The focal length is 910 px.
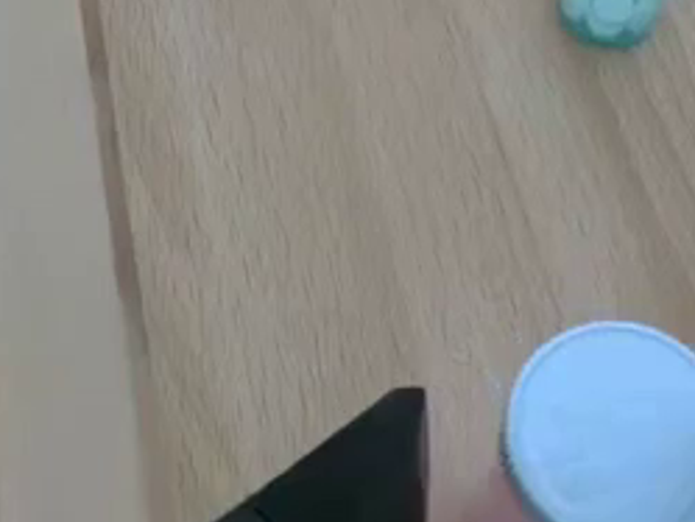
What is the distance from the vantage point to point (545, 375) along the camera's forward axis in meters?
0.094

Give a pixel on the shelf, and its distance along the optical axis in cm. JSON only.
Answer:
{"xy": [283, 182], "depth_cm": 17.9}

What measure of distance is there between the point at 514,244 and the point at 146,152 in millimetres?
74

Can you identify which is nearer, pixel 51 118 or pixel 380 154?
pixel 380 154

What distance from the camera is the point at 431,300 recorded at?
168 millimetres

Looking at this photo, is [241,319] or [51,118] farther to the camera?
[51,118]

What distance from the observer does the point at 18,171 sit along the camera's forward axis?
352 millimetres

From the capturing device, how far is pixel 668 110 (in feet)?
0.613

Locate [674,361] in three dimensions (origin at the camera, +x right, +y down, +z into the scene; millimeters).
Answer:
(35, 11, 93)

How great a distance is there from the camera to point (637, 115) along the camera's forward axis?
18.6 cm

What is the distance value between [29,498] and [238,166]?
0.170 m

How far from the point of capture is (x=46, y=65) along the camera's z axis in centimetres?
37.3

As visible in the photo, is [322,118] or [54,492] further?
[54,492]

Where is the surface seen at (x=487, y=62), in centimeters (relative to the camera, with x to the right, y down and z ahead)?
(3.0, -4.3, 19.2)

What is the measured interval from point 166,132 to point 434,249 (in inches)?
2.27

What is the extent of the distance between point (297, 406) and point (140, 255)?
4.1 centimetres

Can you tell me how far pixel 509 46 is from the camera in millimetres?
194

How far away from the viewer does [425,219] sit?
0.176 metres
